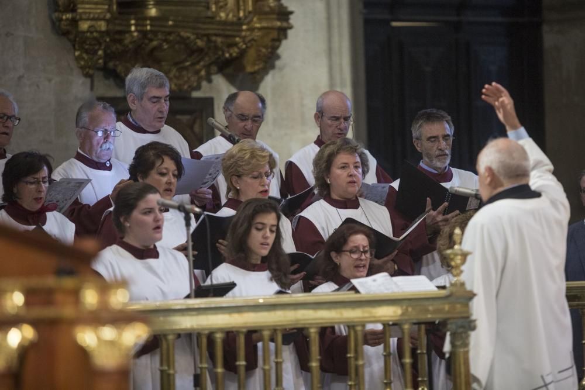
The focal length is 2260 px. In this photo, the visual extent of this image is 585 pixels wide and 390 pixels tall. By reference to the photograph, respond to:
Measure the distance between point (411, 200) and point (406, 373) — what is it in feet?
16.0

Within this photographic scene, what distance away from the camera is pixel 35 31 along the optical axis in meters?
18.5

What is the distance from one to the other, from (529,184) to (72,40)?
8.47 m

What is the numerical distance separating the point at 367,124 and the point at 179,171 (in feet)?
28.4

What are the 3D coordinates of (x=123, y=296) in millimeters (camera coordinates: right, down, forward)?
(-510, 306, 6836)

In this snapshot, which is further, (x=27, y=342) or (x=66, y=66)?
(x=66, y=66)

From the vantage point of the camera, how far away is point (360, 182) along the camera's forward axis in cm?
1455

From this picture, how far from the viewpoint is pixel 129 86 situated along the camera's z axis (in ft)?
51.9

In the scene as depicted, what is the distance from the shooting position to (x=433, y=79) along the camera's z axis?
2234 cm

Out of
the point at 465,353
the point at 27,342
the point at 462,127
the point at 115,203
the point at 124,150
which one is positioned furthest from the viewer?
the point at 462,127

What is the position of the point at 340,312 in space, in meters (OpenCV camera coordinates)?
(0.21, 0.51, 9.87)

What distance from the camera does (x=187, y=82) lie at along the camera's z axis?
19234 mm

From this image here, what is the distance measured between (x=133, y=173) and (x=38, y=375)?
6839 millimetres

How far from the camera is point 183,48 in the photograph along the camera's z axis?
18.8 metres

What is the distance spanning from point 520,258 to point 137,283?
2.25 meters

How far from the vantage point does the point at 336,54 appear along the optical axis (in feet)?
67.8

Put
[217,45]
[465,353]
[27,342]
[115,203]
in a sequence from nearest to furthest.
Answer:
[27,342] < [465,353] < [115,203] < [217,45]

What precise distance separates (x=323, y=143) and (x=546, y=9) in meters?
6.19

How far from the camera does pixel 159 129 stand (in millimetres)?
16391

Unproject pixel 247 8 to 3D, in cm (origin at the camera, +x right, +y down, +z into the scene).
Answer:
(-38, -158, 1914)

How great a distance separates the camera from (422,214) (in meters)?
14.4

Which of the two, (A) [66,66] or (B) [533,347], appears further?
(A) [66,66]

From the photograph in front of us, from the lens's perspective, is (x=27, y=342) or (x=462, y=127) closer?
(x=27, y=342)
